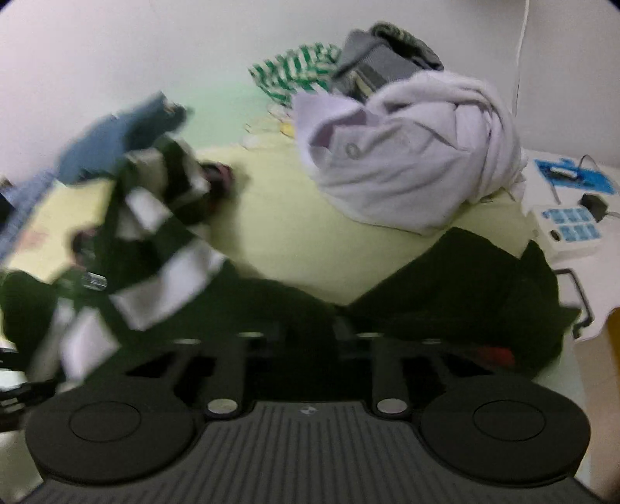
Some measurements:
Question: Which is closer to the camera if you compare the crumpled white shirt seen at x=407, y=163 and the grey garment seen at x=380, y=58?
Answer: crumpled white shirt

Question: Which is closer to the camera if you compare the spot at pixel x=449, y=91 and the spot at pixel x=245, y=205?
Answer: spot at pixel x=449, y=91

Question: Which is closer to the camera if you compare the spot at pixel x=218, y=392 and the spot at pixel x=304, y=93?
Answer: spot at pixel x=218, y=392

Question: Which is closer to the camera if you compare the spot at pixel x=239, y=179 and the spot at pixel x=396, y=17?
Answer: spot at pixel x=239, y=179

